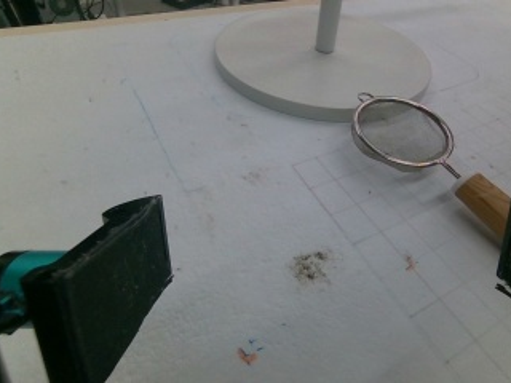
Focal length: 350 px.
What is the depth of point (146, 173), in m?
0.218
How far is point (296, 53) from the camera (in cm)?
32.7
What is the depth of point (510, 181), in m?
0.247
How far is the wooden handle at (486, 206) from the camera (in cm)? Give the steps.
Physical span ≈ 2.0 cm
Endpoints: (477, 216), (501, 191)
Apparent span = √((501 − 477)² + (216 − 191)²) = 35 px
Distance = focal length × physical span / apparent span = 350 × 2.0 / 35 = 20.0 cm
